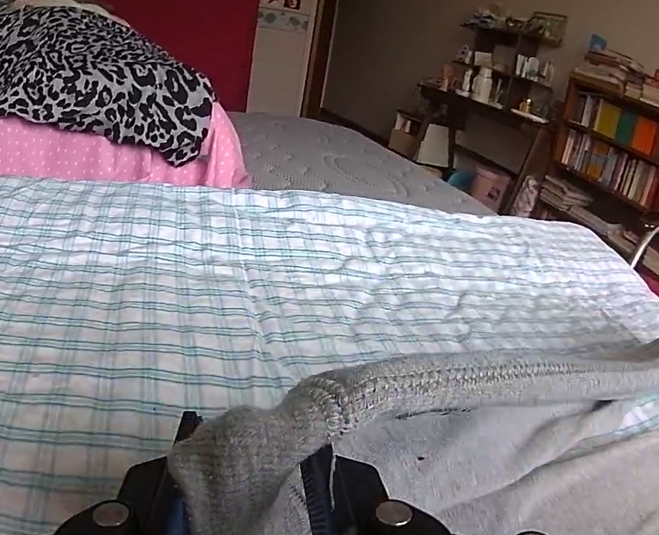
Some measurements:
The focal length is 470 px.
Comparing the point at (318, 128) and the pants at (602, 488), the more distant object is the point at (318, 128).
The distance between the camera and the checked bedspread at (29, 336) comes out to 323 mm.
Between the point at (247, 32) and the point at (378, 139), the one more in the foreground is the point at (247, 32).
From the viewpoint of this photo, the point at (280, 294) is 504 mm away.
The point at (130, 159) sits 899 mm from the camera.
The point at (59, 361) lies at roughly 308 mm from the camera.
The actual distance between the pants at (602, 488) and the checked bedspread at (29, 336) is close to 493 mm.
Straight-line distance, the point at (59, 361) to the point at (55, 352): 13 mm.
